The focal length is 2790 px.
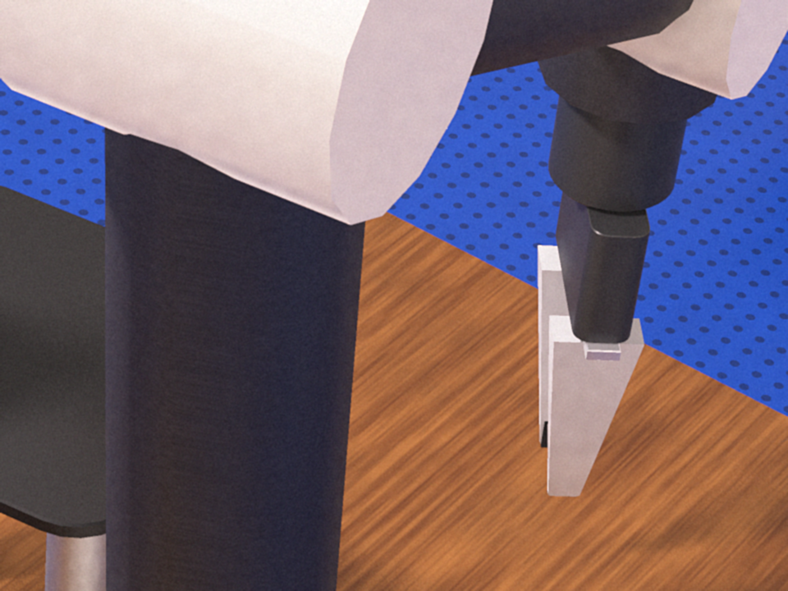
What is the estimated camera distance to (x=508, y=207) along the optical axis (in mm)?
3092

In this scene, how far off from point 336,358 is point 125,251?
0.080m

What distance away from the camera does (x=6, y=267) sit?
1239 mm

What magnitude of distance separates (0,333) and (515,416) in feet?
1.414

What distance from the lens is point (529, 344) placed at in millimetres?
1610

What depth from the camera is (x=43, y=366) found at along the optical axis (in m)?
1.188

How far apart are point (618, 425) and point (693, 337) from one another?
1.396 metres

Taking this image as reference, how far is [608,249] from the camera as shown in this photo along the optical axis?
1.255 meters

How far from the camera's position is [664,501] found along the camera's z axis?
1.515 metres

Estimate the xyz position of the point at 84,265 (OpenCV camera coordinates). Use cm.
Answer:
(-13.8, -1.3, 124.5)

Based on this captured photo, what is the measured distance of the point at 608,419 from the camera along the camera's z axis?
4.399 ft

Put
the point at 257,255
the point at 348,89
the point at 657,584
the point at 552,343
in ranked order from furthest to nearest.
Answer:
the point at 657,584
the point at 552,343
the point at 257,255
the point at 348,89

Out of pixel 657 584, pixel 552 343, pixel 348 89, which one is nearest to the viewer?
pixel 348 89

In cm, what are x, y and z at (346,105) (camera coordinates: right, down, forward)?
(-1.3, -5.2, 77.0)

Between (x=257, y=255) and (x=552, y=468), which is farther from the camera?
(x=552, y=468)

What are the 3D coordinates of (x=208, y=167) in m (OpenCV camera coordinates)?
(-0.055, -0.038, 0.820)

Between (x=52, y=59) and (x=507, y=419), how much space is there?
78.0cm

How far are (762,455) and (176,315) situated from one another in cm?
74.8

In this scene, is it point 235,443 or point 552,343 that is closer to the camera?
point 235,443

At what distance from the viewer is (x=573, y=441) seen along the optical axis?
135.2 cm

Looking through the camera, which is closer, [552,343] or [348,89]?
[348,89]

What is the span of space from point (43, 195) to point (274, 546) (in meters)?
2.125

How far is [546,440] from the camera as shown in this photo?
55.41 inches
